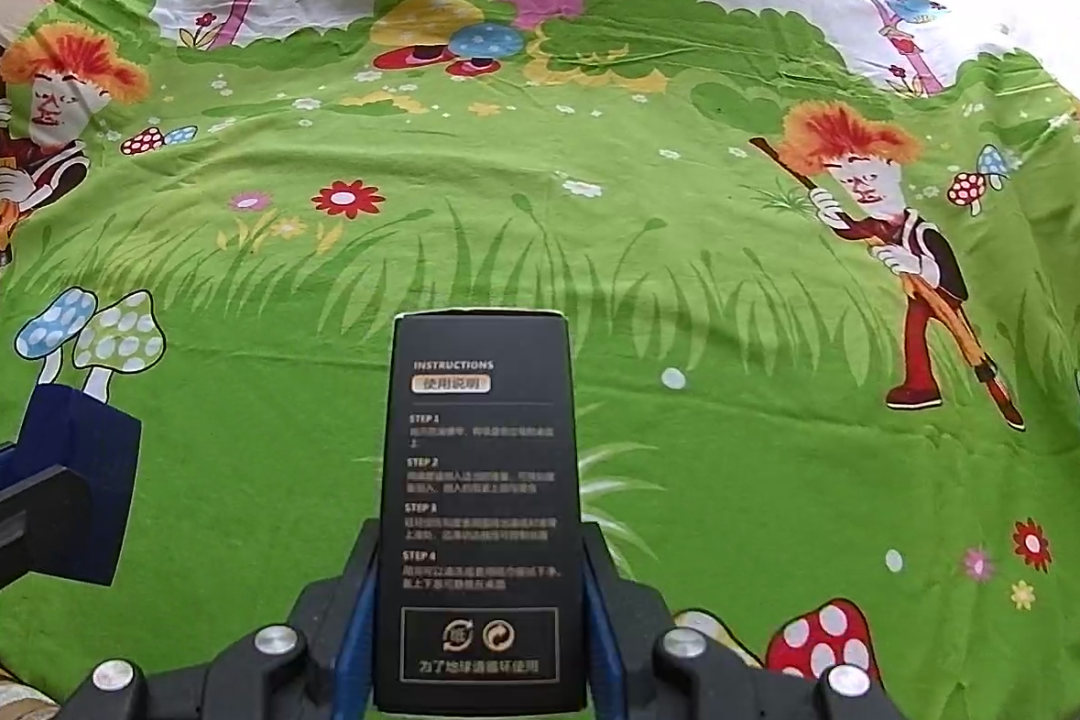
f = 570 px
[request] How wide must the gripper open to fit around the black box @ <480, 515>?
[reply] approximately 3.7 centimetres
[request] Please report the distance between the lens and the black box @ <480, 515>.
[reply] approximately 10.1 centimetres
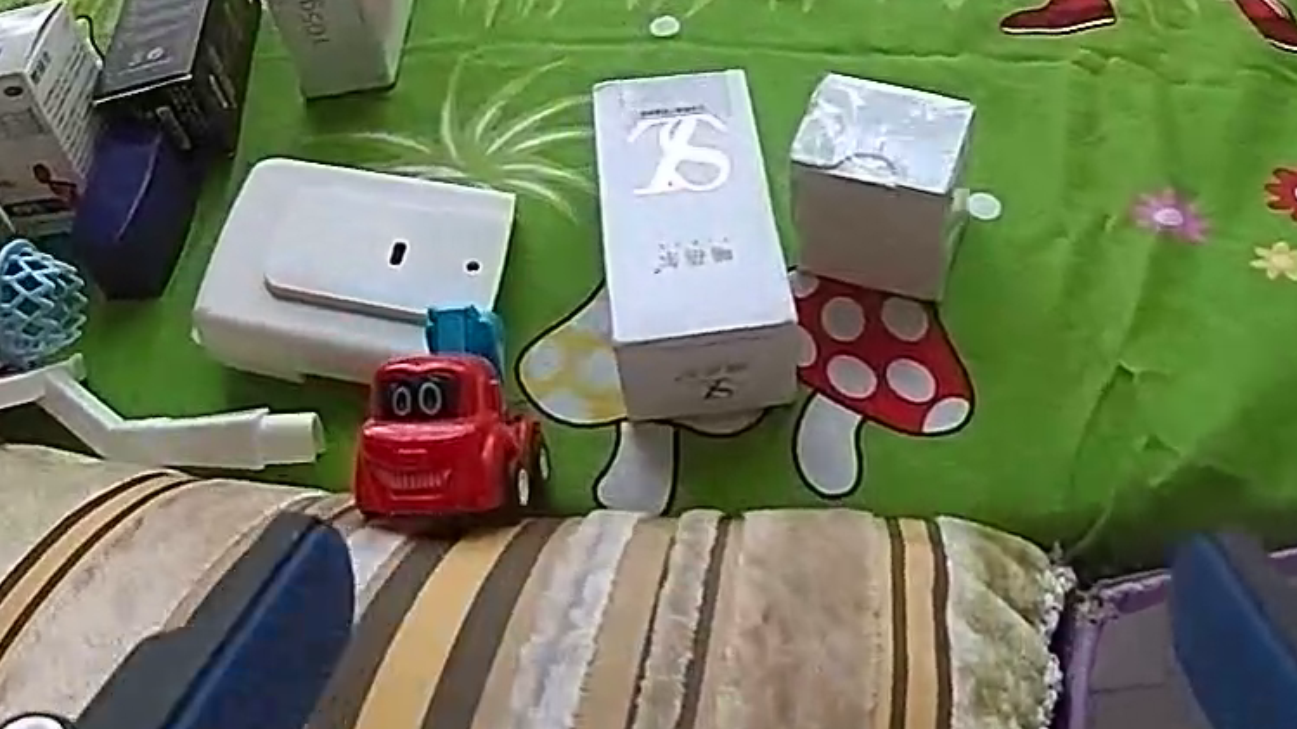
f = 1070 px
[request] How wide must the gripper open to fit around the tall white box @ <696, 245>?
[reply] approximately 4.1 centimetres
[request] Please report the distance between the lens and the tall white box @ <696, 245>.
[reply] approximately 24.9 centimetres
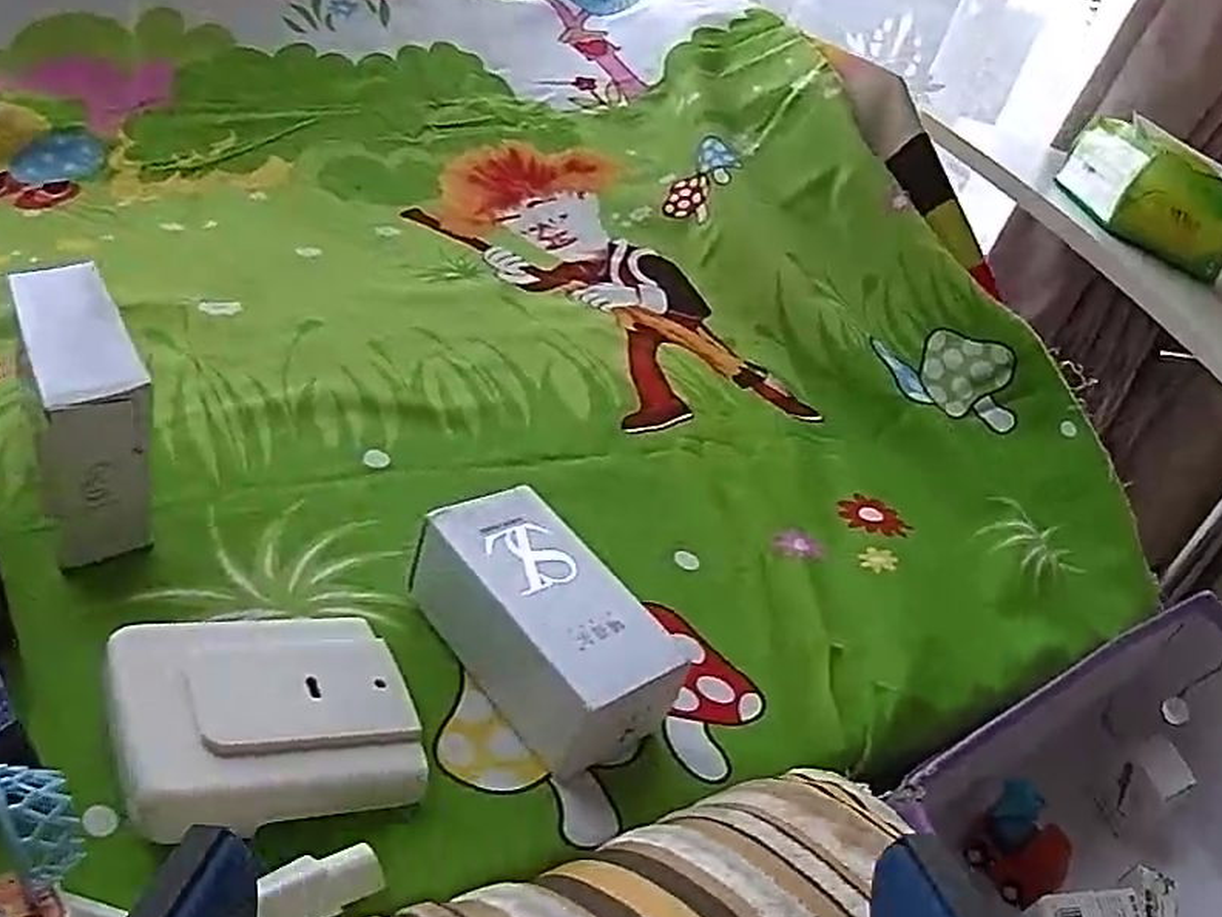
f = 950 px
[request] How wide must the gripper open to fit around the white logo box @ <543, 649>?
[reply] approximately 5.5 centimetres
[request] Please report the distance between the lens and the white logo box @ <543, 649>.
[reply] approximately 26.6 centimetres
